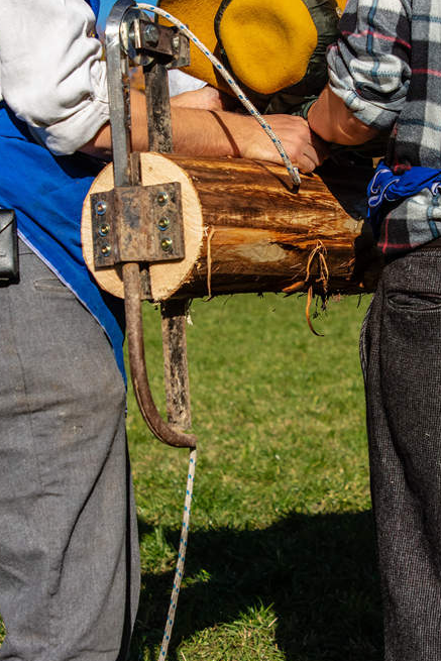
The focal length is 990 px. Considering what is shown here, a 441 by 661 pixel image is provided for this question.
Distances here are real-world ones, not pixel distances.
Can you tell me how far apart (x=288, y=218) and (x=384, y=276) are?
335 mm

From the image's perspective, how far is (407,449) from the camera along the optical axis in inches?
82.7

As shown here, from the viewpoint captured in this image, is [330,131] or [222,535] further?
[222,535]

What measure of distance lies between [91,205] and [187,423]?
537 millimetres

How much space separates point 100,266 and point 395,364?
2.20ft

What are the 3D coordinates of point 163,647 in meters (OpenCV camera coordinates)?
(-0.12, 0.71, 2.34)

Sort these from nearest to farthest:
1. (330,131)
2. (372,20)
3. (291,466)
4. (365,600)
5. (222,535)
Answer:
1. (372,20)
2. (330,131)
3. (365,600)
4. (222,535)
5. (291,466)

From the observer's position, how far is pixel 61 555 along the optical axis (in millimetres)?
2165

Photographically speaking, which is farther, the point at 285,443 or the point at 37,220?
the point at 285,443

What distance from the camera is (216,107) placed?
2776 mm

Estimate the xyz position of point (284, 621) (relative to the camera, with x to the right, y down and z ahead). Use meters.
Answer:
(0.27, 1.18, 4.19)

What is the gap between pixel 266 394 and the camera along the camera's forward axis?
29.9 ft

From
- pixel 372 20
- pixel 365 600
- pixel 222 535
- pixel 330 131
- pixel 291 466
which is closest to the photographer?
pixel 372 20

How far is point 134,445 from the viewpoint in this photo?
7.36m

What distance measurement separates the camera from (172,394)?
226 centimetres

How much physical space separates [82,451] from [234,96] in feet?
3.93

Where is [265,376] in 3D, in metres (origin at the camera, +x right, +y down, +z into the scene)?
(0.46, 0.45, 9.97)

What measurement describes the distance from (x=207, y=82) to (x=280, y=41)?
0.35 meters

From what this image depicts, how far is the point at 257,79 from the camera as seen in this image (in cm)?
265

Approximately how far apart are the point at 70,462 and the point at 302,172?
3.07ft

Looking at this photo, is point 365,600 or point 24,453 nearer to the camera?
point 24,453

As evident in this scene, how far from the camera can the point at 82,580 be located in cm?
220

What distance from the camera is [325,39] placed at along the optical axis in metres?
2.54
